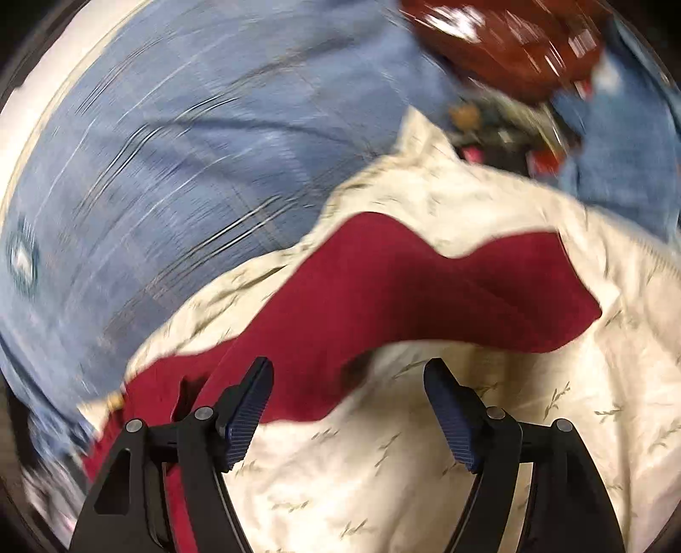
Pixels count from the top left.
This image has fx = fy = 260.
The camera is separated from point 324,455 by 125 millimetres.
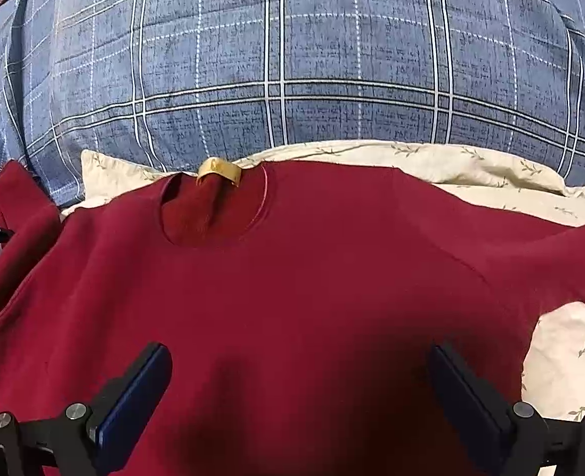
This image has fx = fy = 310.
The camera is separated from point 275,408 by 115 millimetres.
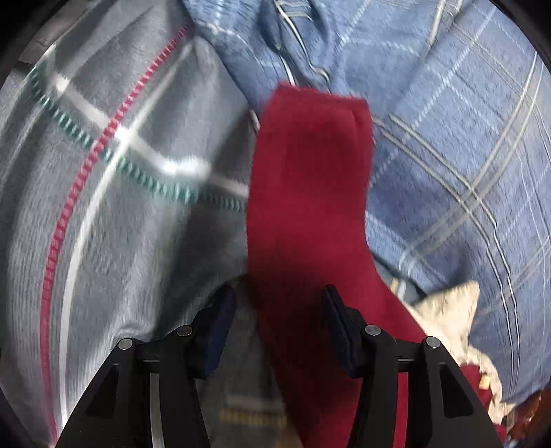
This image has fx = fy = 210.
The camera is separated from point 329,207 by 136 millimetres.
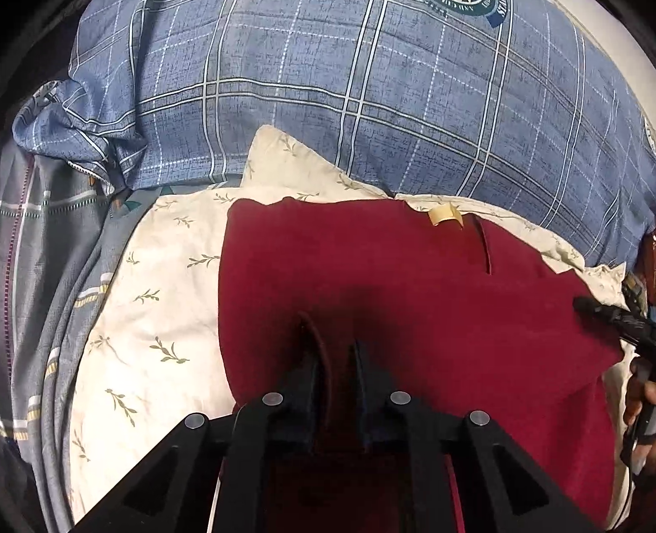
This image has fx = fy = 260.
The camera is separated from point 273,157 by 213 millimetres.
